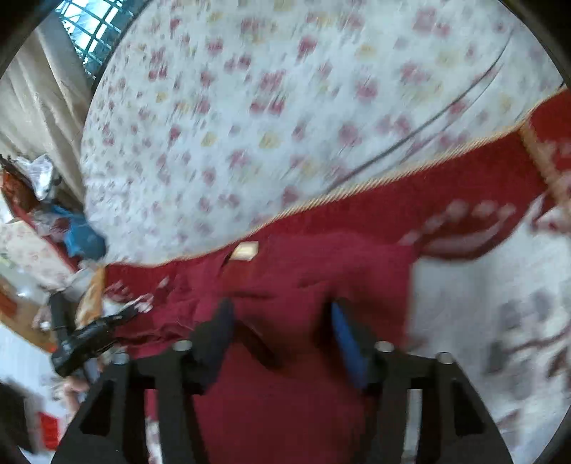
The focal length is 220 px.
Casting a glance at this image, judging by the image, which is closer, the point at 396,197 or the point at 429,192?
the point at 429,192

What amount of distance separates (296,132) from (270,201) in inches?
4.22

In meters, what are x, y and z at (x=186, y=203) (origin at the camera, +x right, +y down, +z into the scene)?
(-0.177, -0.078, 0.376)

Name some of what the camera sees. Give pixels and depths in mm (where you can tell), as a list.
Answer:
- red garment [303, 271]
- small tan label [244, 250]: 292 mm

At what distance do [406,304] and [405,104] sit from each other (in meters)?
0.208

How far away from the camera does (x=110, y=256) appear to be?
68.8cm

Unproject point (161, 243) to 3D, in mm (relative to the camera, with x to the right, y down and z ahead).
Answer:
(-295, -5, 479)

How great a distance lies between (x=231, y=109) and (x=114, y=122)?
34.5 centimetres

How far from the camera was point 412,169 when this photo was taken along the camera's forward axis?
21.4cm

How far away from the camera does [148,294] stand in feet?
1.627

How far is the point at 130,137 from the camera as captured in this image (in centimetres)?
36.0

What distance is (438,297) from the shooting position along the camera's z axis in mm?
127

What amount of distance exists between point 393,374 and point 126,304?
2.182 ft

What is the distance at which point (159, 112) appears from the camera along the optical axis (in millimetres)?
299

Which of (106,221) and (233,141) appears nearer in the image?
(233,141)

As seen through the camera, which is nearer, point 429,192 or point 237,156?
point 429,192

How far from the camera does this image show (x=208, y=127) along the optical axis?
289 millimetres

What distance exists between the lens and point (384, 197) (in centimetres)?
22.5
